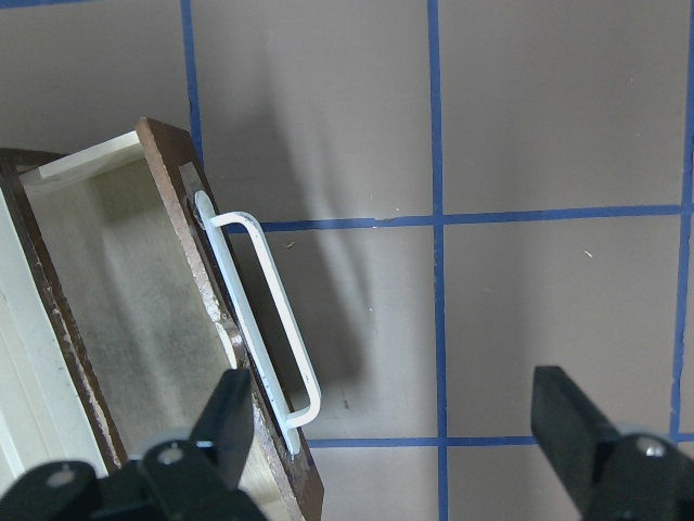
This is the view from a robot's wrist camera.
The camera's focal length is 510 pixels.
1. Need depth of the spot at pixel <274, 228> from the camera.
51.8 cm, roughly.
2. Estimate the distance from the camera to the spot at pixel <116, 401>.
46.4 cm, roughly.
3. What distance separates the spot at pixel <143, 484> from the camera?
About 9.4 cm from the camera.
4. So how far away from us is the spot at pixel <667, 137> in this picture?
I'd estimate 48.2 cm.
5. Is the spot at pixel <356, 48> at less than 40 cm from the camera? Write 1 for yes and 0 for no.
0
